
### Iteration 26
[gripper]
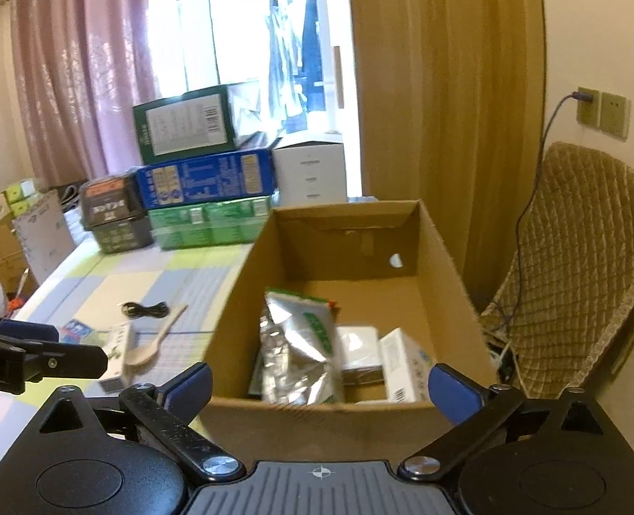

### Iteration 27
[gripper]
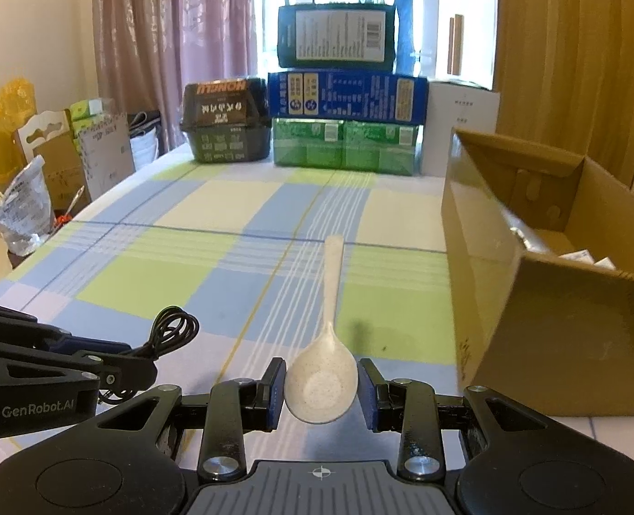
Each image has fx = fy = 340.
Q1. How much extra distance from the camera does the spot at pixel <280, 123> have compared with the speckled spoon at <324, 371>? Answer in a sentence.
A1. I'd say 45.5 cm.

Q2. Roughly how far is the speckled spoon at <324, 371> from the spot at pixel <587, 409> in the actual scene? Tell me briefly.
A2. Estimated: 21.4 cm.

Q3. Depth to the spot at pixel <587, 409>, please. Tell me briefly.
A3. Somewhere near 18.1 cm.

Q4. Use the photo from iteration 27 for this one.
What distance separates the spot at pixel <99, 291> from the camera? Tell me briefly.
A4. 33.4 cm.

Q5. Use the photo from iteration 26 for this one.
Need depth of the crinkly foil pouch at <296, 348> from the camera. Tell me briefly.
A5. Maybe 31.6 cm.

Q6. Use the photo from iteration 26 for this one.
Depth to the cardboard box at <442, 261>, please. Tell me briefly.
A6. 35.4 cm, roughly.

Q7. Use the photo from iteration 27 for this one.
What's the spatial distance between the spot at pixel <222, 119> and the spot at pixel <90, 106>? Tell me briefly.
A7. Somewhere around 105.9 cm.

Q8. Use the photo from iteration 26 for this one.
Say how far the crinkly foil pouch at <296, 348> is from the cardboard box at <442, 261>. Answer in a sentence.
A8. My estimate is 17.8 cm.

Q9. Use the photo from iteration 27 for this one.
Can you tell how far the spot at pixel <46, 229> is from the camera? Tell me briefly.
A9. Around 95.3 cm.

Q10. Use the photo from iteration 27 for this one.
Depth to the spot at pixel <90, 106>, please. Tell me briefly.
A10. Roughly 116.3 cm from the viewpoint.

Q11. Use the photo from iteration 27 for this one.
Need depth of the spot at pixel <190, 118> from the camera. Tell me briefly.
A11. 61.8 cm from the camera.

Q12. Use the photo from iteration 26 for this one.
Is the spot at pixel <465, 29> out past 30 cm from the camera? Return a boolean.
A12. true

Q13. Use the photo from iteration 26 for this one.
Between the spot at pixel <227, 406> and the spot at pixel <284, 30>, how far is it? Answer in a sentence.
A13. It's about 233.7 cm.

